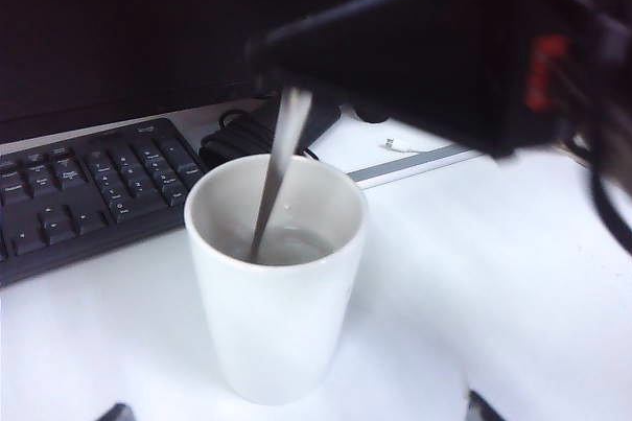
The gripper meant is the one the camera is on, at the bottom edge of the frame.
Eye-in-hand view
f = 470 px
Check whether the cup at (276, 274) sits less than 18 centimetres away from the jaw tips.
Yes.
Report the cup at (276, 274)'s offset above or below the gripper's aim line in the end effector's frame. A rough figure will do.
Down by 0.03 metres.
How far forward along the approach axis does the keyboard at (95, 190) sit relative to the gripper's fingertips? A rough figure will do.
0.25 metres.
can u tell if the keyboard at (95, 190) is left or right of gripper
Left.
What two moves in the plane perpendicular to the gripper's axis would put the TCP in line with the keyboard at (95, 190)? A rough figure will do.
Left by 0.17 metres, then down by 0.07 metres.
